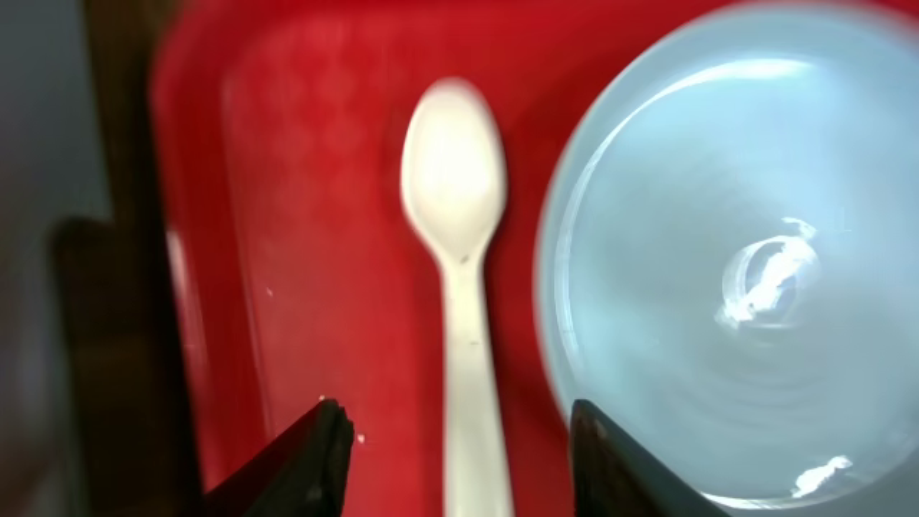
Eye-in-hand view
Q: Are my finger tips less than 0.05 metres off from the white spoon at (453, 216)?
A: no
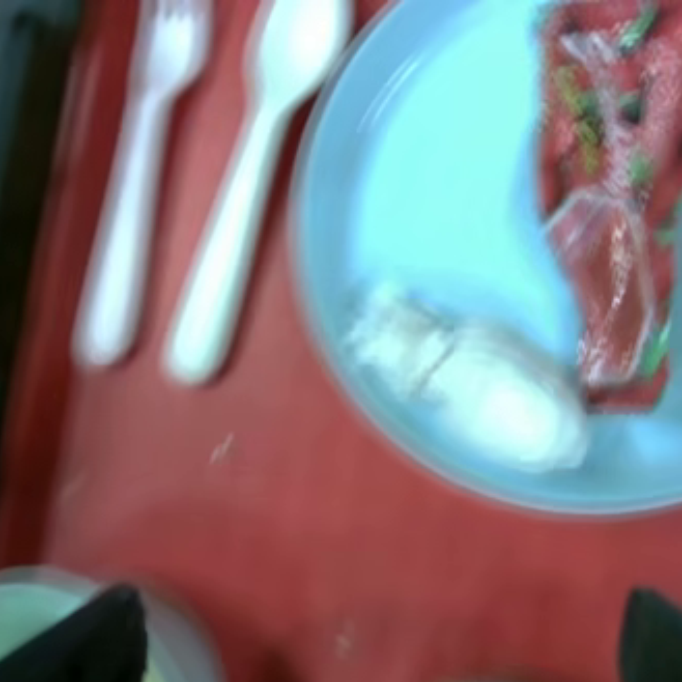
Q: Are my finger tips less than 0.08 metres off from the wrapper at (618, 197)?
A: no
